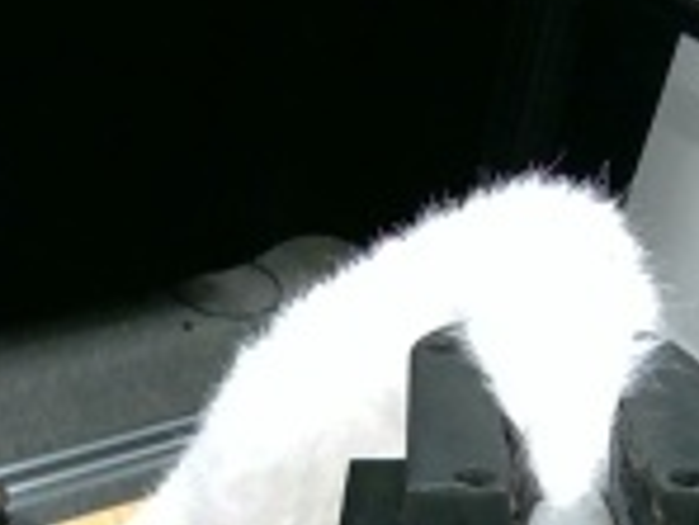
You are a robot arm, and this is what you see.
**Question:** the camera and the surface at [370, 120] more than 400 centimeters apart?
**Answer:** No

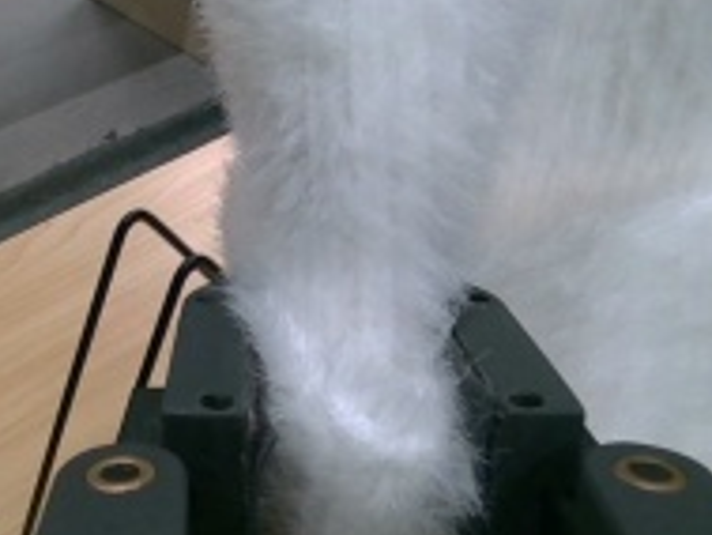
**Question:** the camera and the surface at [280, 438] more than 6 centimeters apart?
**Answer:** Yes

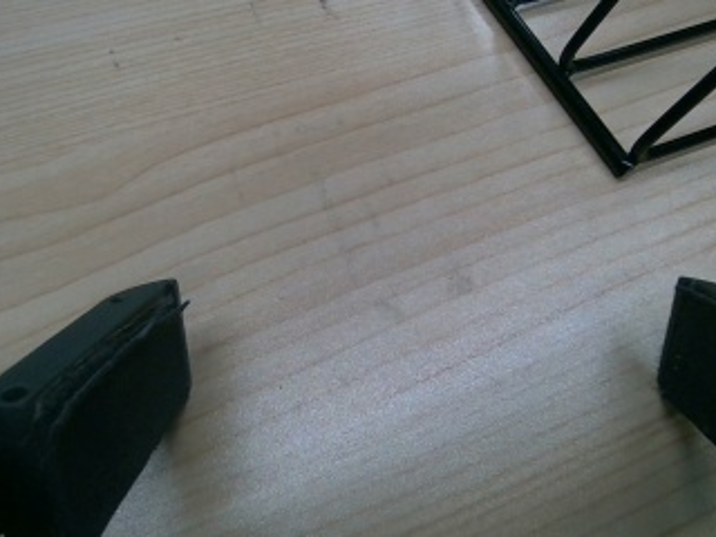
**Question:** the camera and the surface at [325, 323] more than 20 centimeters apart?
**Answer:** No

